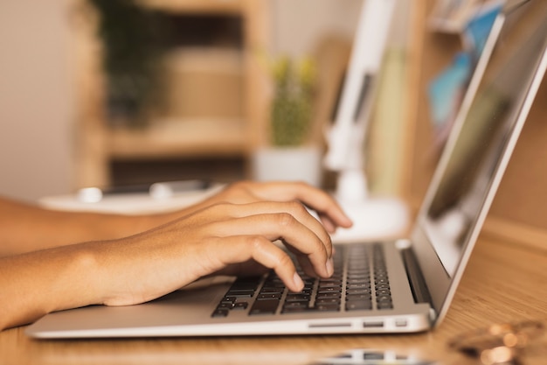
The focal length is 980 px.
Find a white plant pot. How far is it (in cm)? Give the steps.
Pixel: (287, 164)
Edges: (252, 164), (321, 165)
Size in pixels = √((321 - 252)² + (165 - 164)²) = 69 px
True size ≈ 8.1 cm
Depth = focal length · true size / size in pixels = 980 · 8.1 / 69 = 115.0 cm
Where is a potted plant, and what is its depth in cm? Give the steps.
Pixel: (290, 125)
Edges: (287, 179), (294, 60)
Size in pixels = √((294 - 287)² + (179 - 60)²) = 119 px
True size ≈ 14.6 cm
Depth = focal length · true size / size in pixels = 980 · 14.6 / 119 = 120.2 cm
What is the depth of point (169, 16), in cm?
203.7
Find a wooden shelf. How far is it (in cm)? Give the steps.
Pixel: (180, 139)
Edges: (107, 143), (245, 136)
Size in pixels = √((245 - 107)² + (143 - 136)²) = 138 px
True size ≈ 29.0 cm
Depth = focal length · true size / size in pixels = 980 · 29.0 / 138 = 205.9 cm
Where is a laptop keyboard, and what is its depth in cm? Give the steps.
Pixel: (317, 293)
Edges: (218, 305), (387, 276)
Size in pixels = √((387 - 218)² + (305 - 276)²) = 171 px
True size ≈ 12.2 cm
Depth = focal length · true size / size in pixels = 980 · 12.2 / 171 = 69.9 cm
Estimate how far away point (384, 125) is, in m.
1.257
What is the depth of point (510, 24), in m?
0.844
